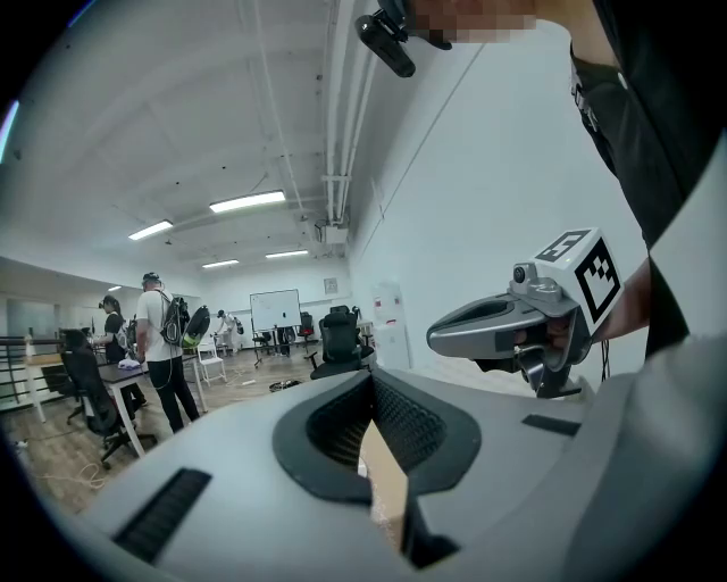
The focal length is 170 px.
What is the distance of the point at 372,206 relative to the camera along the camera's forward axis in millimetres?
2366

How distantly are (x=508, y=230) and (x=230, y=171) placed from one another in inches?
147.20

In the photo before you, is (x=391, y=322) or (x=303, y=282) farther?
(x=303, y=282)

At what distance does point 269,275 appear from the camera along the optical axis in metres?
4.913

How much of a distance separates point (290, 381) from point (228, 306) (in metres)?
3.973

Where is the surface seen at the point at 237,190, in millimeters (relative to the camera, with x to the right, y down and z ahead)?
(-2452, -1914, 2602)

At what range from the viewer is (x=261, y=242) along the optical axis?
4.635m

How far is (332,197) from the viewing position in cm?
250.2

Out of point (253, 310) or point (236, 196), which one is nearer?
point (236, 196)

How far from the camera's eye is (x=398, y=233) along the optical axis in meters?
1.740

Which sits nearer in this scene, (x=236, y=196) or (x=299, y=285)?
(x=236, y=196)

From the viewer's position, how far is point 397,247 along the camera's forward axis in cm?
181.6

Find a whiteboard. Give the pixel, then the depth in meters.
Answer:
(275,310), 4.006 meters

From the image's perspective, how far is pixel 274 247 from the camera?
478.8 centimetres

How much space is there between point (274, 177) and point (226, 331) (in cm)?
464.4

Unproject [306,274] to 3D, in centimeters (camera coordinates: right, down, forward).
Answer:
(-181.4, -45.8, 512.3)

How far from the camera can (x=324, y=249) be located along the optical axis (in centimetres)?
497.6

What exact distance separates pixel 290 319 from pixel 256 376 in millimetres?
1569
